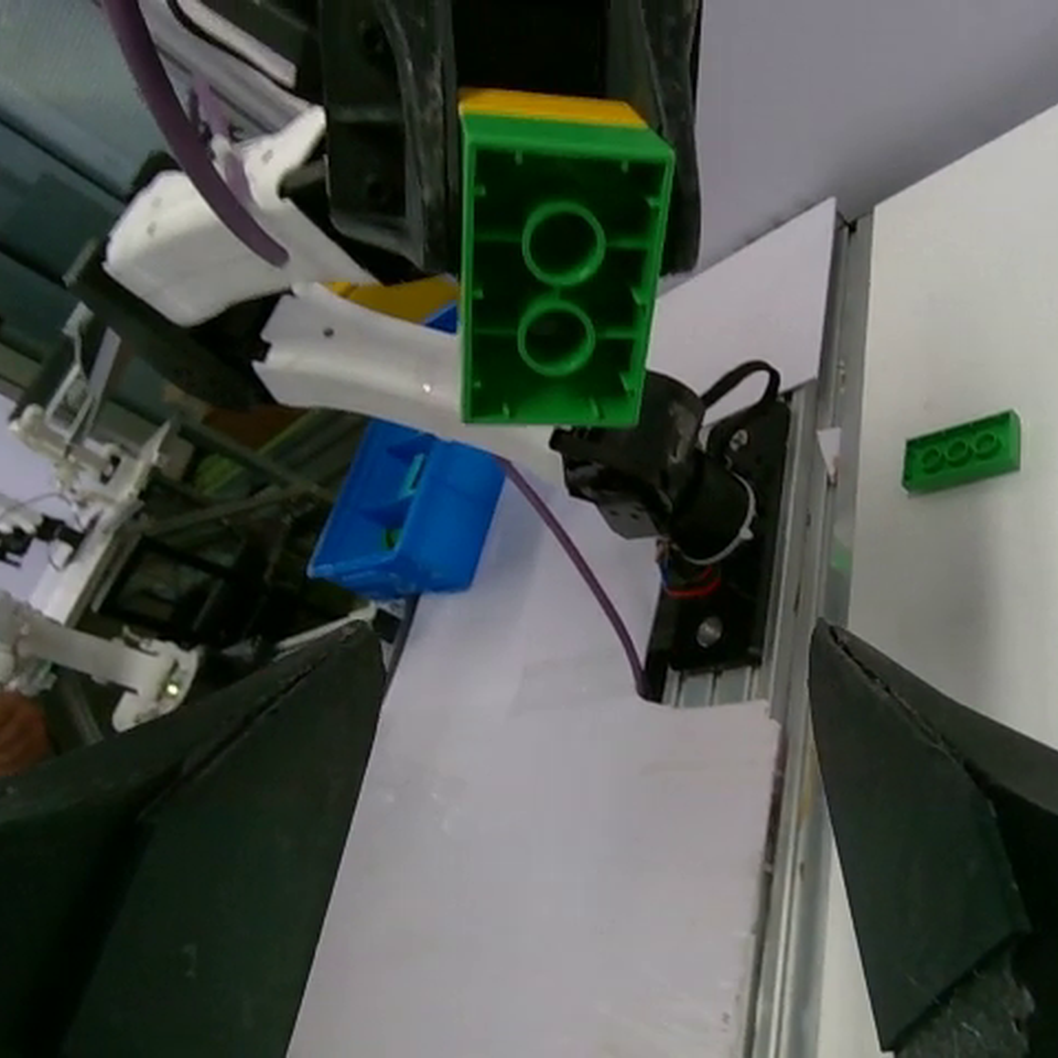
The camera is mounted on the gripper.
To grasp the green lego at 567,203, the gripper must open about 3.1 cm.
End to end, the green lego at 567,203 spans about 4.8 cm.
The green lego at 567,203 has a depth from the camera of 13.0 cm.
